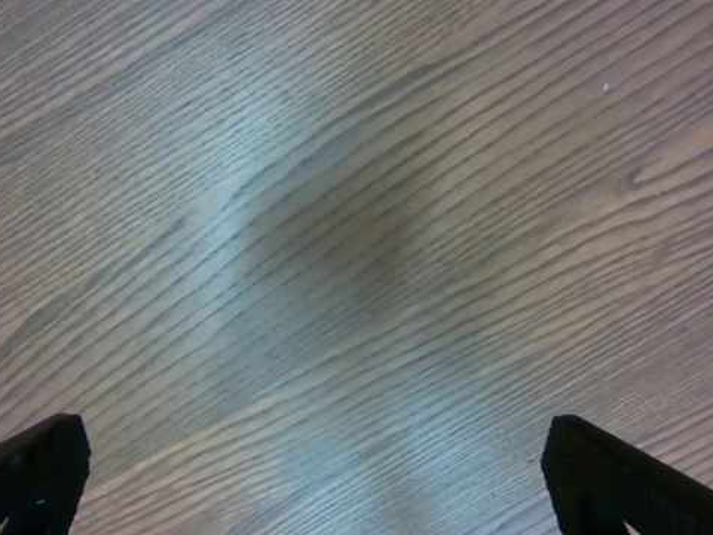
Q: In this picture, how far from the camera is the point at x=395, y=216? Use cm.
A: ~29.4 centimeters.
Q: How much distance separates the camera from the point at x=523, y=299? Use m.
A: ~0.313 meters.
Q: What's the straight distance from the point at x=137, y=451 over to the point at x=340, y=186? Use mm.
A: ~217 millimeters.
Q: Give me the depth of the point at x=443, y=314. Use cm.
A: ~30.9 centimeters.
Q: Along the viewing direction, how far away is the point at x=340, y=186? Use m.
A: ~0.287 meters.
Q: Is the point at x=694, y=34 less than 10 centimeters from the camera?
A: No.
